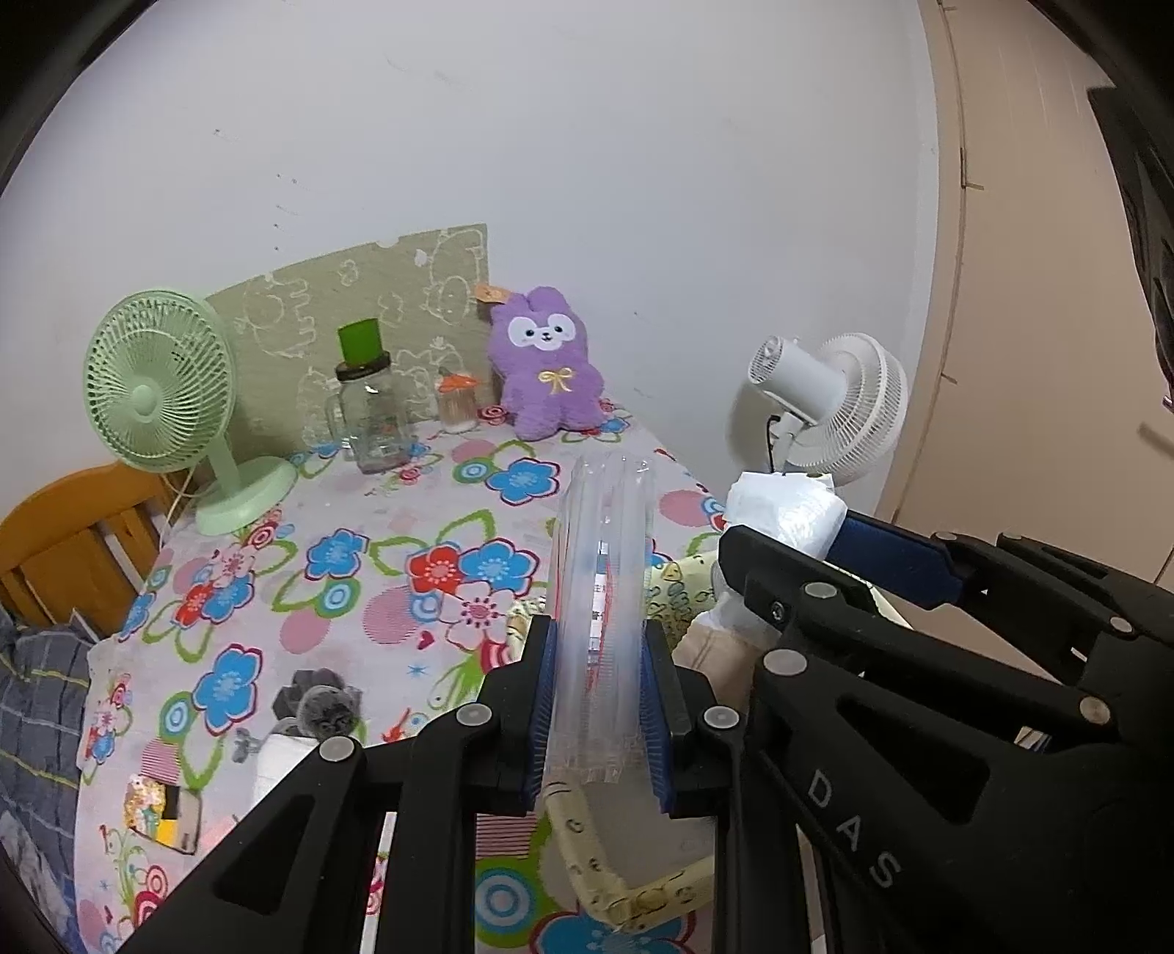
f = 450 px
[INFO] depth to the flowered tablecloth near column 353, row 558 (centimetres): 39.4
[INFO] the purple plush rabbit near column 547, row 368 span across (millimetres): 123
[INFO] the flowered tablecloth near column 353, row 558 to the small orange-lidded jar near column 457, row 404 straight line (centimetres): 26.8
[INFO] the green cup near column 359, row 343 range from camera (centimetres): 44.3
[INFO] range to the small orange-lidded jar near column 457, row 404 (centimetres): 57.6
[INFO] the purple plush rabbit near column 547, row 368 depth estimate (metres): 0.547
